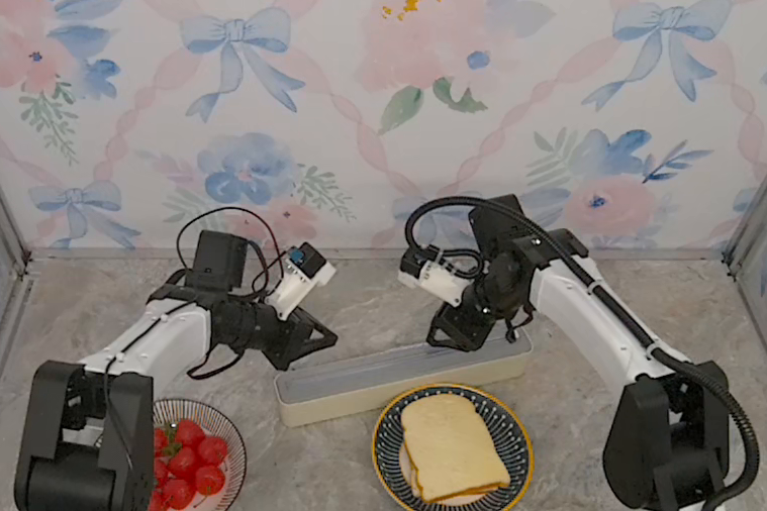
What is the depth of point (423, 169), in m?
1.149
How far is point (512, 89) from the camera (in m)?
1.050
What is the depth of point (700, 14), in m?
0.962
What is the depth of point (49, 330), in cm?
114.1
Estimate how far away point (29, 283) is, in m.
1.224
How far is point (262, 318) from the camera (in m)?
0.898
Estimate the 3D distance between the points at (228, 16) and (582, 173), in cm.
57.4
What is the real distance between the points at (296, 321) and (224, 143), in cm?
36.8
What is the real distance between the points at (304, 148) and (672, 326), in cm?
62.2
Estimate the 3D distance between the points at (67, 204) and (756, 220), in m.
1.092
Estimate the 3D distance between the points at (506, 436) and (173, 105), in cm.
64.9
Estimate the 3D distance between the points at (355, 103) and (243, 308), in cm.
37.0
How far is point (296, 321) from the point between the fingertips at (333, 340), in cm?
11.2
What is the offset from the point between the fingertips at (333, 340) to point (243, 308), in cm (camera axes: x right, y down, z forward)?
-10.7, -3.9, -10.4
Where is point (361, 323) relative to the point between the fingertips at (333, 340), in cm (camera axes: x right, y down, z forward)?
4.1, -2.4, 15.6
